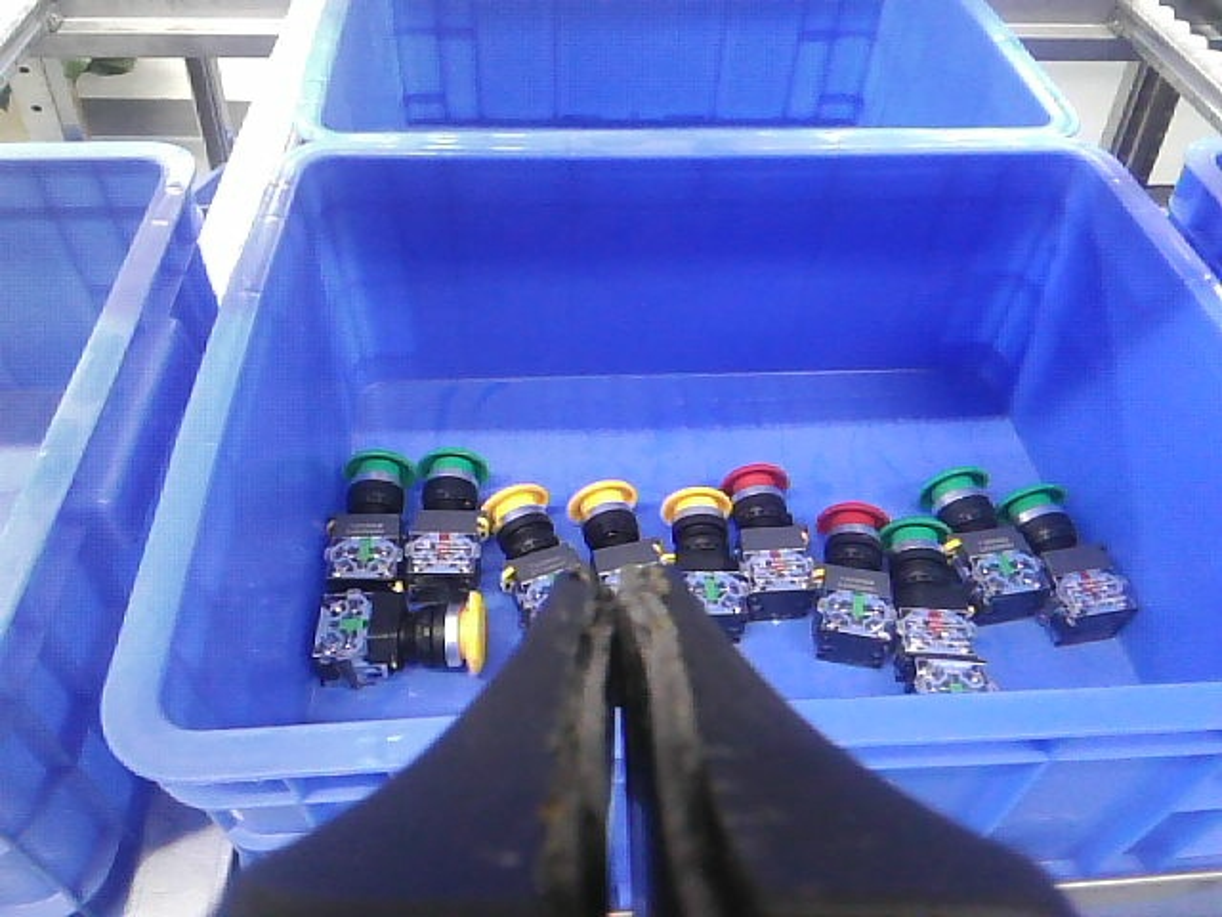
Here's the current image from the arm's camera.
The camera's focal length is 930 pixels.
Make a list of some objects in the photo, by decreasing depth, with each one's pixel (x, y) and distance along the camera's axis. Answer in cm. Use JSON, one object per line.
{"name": "blue plastic bin", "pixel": [440, 67], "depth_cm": 76.8}
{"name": "blue plastic bin", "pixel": [867, 321], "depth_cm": 57.0}
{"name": "black bottle with yellow cap", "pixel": [695, 516], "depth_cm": 48.3}
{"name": "black bottle with yellow cap", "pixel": [608, 520], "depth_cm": 47.9}
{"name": "black bottle with yellow cap", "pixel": [520, 522], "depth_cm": 47.5}
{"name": "black bottle with green cap", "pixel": [445, 539], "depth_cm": 46.5}
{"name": "black bottle with green cap", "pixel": [1007, 581], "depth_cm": 46.0}
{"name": "black bottle with green cap", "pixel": [365, 549], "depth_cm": 45.8}
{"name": "black bottle with green cap", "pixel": [1089, 598], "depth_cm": 45.4}
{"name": "black bottle with red cap", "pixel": [854, 623], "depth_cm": 44.3}
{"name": "black bottle with green cap", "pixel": [936, 631], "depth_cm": 43.9}
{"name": "blue plastic bin", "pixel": [107, 310], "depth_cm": 38.0}

